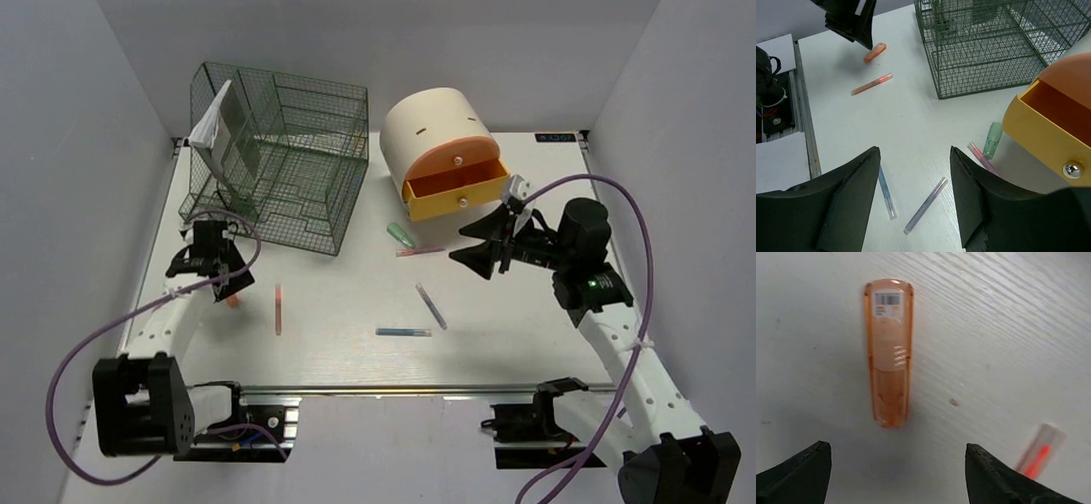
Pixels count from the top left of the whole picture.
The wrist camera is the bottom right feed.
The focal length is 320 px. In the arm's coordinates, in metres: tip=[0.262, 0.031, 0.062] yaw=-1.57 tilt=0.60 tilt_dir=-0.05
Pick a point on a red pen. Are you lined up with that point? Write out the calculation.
Red pen: pixel (1036, 460)
Where the gripper would land if it went straight down: (896, 418)
Offset right in the picture ≈ 0.093 m
Offset up in the picture ≈ -0.032 m
Picture right, in the arm's axes = (cos(yaw), sin(yaw)) = (cos(-1.57), sin(-1.57)) = (0.001, -1.000)
Picture up, in the arm's axes = (-sin(yaw), cos(yaw)) = (1.000, 0.001)
Move = offset right × picture right + offset up × picture up = 0.093 × (0.001, -1.000) + (-0.032) × (1.000, 0.001) = (-0.032, -0.093) m
New position = tip + move = (0.262, 0.031) + (-0.032, -0.093) = (0.230, -0.062) m
Distance to move = √((-0.032)² + (-0.093)²) = 0.098 m
Lined up (within 0.02 m)? 0.098 ≥ 0.02, so no
